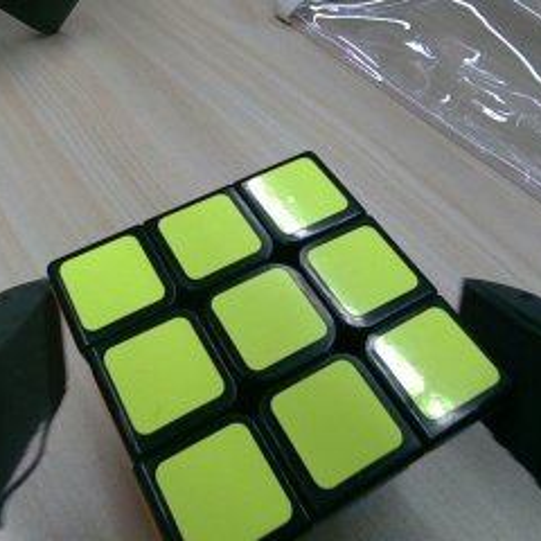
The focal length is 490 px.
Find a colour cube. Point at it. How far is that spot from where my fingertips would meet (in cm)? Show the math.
Where the fingertips would meet: at (254, 298), depth ~ 11.2 cm
Colour cube: at (291, 366), depth ~ 7.4 cm
Ahead = object depth - fingertip depth = 7.4 - 11.2 = -3.8 cm
Right of the fingertips ~ 0.3 cm
Down from the fingertips ~ 0.8 cm
Distance = sqrt(ahead**2 + right**2 + down**2) = sqrt((-3.8)**2 + 0.3**2 + 0.8**2) = 3.9 cm
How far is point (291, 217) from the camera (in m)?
0.088
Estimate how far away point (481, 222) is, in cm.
15.9
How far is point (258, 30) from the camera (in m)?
0.212
